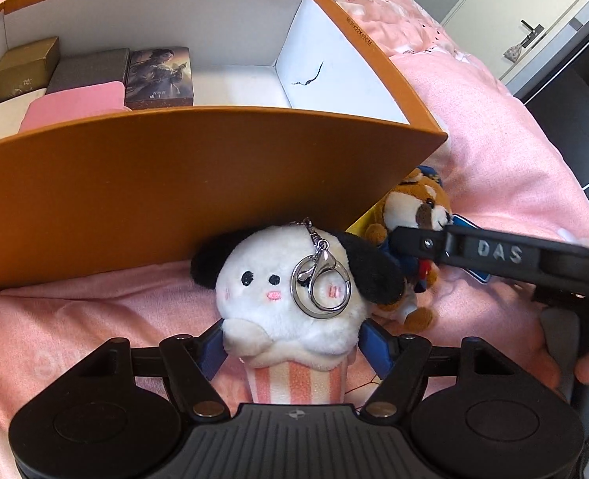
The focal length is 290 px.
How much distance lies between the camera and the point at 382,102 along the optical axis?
6.58 inches

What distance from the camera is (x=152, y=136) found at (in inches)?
3.10

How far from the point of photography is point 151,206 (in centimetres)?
11.2

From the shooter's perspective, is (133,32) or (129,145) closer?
(129,145)

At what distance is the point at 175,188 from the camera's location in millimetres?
107

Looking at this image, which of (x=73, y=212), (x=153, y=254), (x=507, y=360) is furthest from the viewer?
(x=153, y=254)

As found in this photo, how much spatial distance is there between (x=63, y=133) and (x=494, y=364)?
146 mm

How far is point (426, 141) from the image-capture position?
128mm

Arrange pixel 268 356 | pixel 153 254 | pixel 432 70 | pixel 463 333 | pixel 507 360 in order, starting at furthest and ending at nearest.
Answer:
pixel 432 70 → pixel 463 333 → pixel 153 254 → pixel 268 356 → pixel 507 360

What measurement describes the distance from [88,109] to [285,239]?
140 mm

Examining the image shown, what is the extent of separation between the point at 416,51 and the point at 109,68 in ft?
2.024

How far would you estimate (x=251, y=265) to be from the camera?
13.1cm

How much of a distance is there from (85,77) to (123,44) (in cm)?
5.9

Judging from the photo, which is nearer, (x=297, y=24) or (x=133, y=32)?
(x=133, y=32)

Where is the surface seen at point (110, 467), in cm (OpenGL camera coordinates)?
(-3.5, -4.2, -3.4)

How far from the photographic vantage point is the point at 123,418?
49 mm

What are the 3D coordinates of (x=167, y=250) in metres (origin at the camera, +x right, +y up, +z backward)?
(-0.070, -0.006, -0.153)

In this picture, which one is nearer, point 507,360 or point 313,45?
point 507,360

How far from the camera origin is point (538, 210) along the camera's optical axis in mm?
215

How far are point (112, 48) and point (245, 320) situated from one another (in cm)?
27.2

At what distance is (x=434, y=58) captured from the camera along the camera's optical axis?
0.278 metres

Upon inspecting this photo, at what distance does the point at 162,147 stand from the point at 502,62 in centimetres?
233.4

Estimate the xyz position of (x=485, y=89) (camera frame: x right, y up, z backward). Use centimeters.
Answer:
(19.8, 16.0, -23.1)
